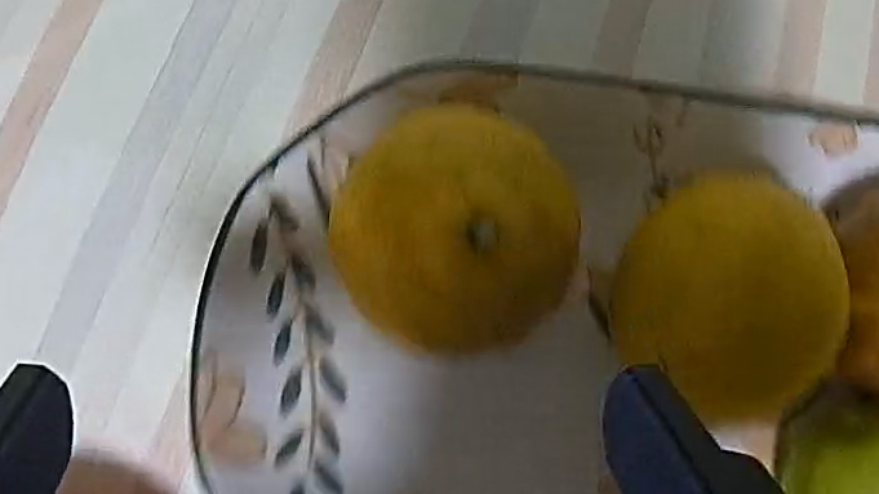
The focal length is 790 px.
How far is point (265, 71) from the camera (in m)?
0.235
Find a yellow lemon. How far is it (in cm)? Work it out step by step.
Pixel: (453, 225)
Edge pixels: (345, 177), (568, 284)
Apparent size = √((568 - 345)² + (284 - 177)²) = 247 px
Actual size ≈ 5.5 cm
Depth = focal length × actual size / apparent size = 790 × 5.5 / 247 = 17.6 cm
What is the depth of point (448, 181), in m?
0.165
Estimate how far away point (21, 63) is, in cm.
23.6
